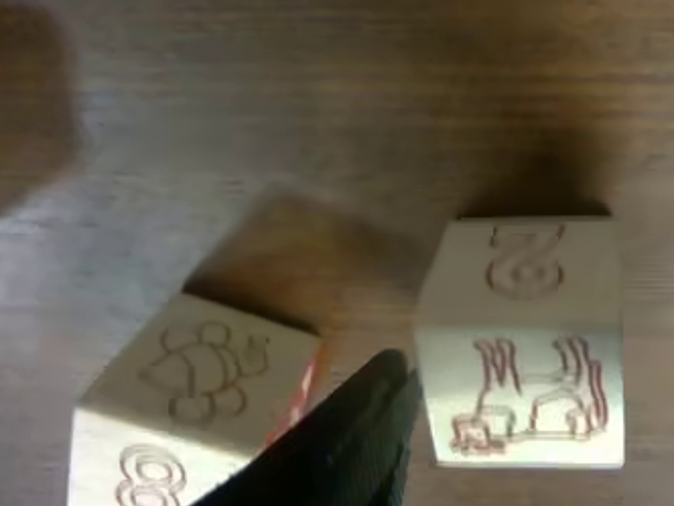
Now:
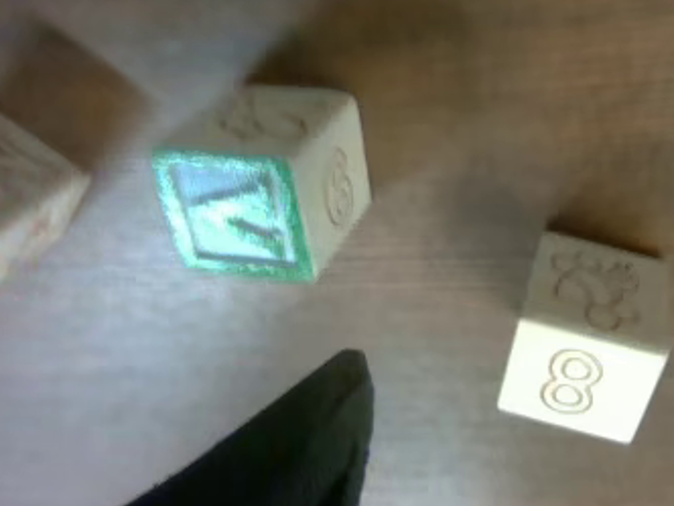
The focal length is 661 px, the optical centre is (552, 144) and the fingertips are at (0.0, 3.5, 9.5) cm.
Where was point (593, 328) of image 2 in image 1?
[174, 421]
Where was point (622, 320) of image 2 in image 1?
[218, 411]
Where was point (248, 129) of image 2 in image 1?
out of view
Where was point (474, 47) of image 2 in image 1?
[73, 69]
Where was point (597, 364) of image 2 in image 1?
[178, 464]
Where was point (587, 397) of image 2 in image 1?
[173, 502]
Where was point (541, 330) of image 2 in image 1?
[104, 421]
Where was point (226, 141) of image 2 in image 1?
out of view
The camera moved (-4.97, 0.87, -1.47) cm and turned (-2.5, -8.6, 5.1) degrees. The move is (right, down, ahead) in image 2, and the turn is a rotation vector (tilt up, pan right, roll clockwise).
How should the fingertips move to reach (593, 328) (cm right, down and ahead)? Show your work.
Match in image 1: (174, 421)
Lens distortion: small
Corrected for the turn = (174, 421) rotated by (2.5, 8.6, -5.1) degrees = (323, 396)
Parallax in x = 323 - 593 = -270 px
Pixels from centre = 323 - 552 = -229 px
Depth = (focal length * move right - pixels from centre * move ahead) / parallax = (661 * (-4.97) - (-229) * (-1.47)) / (-270) = (-3285.17 - 336.63) / (-270) = -3621.8 / (-270) = 13.4 cm
Right of the camera = (x - centre x) * depth / focal length = (593 - 552) * 13.4 / 661 = 0.8 cm
Down from the camera = (y - centre y) * depth / focal length = (328 - 144) * 13.4 / 661 = 3.7 cm
Offset = (right, down, depth) - fingertips = (0.8, 3.7, 13.4) - (0.0, 3.5, 9.5) = (0.8, 0.2, 3.9) cm
Between the fingers? no
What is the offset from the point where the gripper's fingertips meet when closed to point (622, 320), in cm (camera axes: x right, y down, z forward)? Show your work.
Match in image 1: (218, 411)
Lens distortion: small
Corrected for the turn = (218, 411) rotated by (2.5, 8.6, -5.1) degrees = (360, 386)
Parallax in x = 360 - 622 = -262 px
Pixels from centre = 360 - 552 = -192 px
Depth = (focal length * move right - pixels from centre * move ahead) / parallax = (661 * (-4.97) - (-192) * (-1.47)) / (-262) = (-3285.17 - 282.24) / (-262) = -3567.41 / (-262) = 13.6 cm
Right of the camera = (x - centre x) * depth / focal length = (622 - 552) * 13.6 / 661 = 1.4 cm
Down from the camera = (y - centre y) * depth / focal length = (320 - 144) * 13.6 / 661 = 3.6 cm
Offset = (right, down, depth) - fingertips = (1.4, 3.6, 13.6) - (0.0, 3.5, 9.5) = (1.4, 0.1, 4.1) cm
Between the fingers? no
